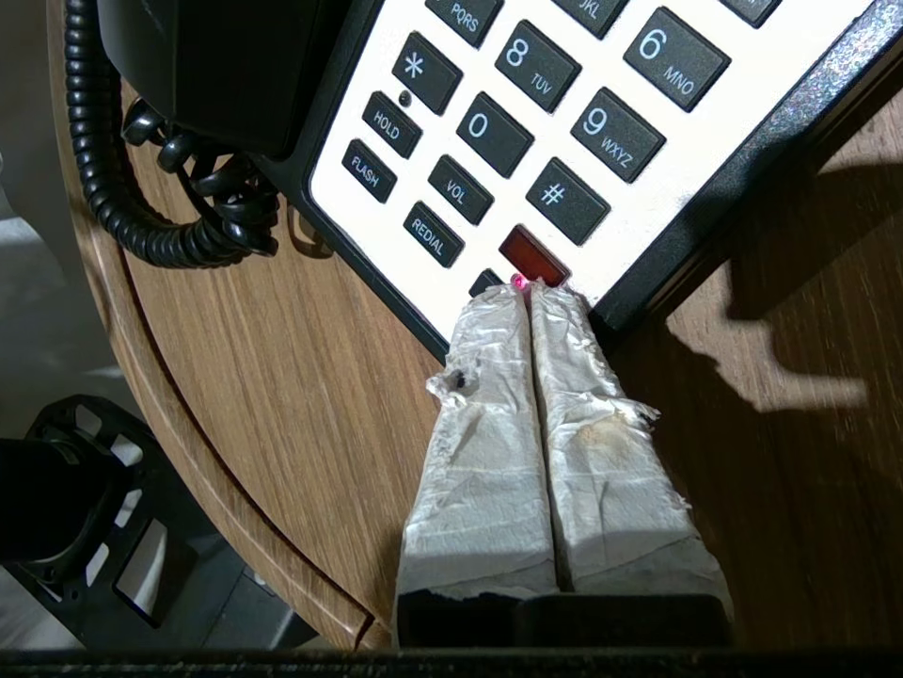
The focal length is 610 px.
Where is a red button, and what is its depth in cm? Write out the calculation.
Location: (522, 250)
Endpoints: (507, 236), (558, 285)
Size in pixels = √((558 - 507)² + (285 - 236)²) = 71 px
Real size ≈ 1.4 cm
Depth = focal length × real size / size in pixels = 610 × 1.4 / 71 = 12.0 cm
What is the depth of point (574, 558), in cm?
7.2
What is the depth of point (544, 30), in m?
0.105
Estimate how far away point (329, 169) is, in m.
0.143
